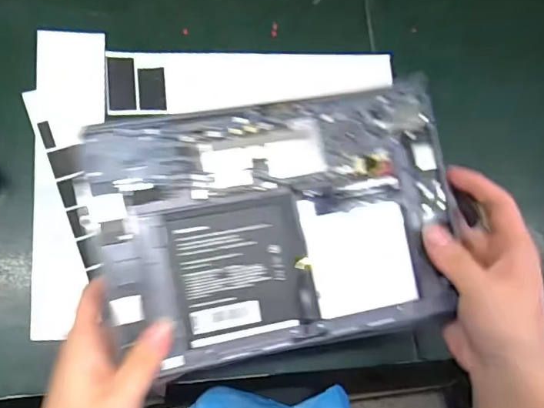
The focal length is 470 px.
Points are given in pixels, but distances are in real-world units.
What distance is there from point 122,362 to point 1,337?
0.468 feet

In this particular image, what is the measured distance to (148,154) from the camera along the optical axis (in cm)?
31.1

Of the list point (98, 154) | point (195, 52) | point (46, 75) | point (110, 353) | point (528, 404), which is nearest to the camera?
point (110, 353)

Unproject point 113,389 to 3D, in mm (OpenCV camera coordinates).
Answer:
(-93, 109, 255)

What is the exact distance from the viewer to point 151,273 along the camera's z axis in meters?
0.297

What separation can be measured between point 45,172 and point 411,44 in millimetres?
366

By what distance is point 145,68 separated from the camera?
43.2 cm

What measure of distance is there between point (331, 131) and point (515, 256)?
0.150 meters

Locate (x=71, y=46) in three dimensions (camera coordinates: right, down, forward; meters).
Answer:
(-0.178, -0.139, 0.415)

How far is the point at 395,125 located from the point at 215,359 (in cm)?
21.5

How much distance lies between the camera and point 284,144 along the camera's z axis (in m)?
0.346

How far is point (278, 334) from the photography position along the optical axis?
31.9 centimetres

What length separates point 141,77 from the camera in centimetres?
42.9

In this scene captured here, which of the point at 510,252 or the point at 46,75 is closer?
the point at 510,252

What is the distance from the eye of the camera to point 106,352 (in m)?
0.268

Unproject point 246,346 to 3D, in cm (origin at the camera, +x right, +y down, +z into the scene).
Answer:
(-1.7, 9.5, 30.9)

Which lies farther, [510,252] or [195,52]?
[195,52]

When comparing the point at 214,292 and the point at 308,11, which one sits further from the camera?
the point at 308,11

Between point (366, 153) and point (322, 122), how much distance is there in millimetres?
38

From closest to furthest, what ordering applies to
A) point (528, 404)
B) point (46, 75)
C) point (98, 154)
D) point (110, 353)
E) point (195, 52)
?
point (110, 353) < point (98, 154) < point (528, 404) < point (46, 75) < point (195, 52)

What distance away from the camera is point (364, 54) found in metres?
0.500

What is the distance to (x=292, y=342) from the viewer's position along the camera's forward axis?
320mm

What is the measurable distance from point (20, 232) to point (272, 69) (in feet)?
0.866
